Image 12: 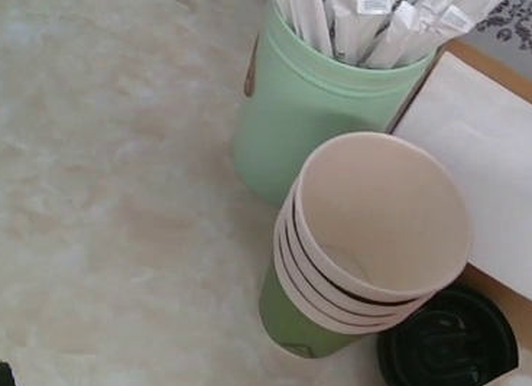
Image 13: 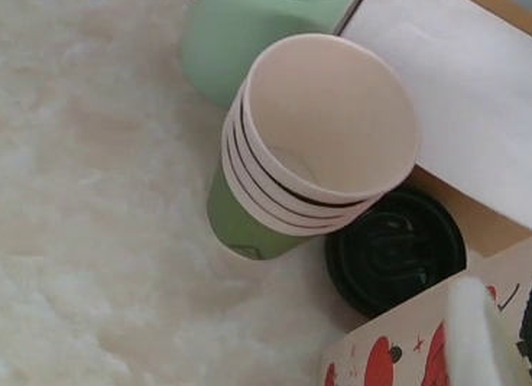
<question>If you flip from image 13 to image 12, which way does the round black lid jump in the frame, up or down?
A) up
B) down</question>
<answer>B)</answer>
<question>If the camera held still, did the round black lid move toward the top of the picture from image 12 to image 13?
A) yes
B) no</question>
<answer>A)</answer>
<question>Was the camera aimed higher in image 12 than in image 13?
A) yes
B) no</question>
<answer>A)</answer>
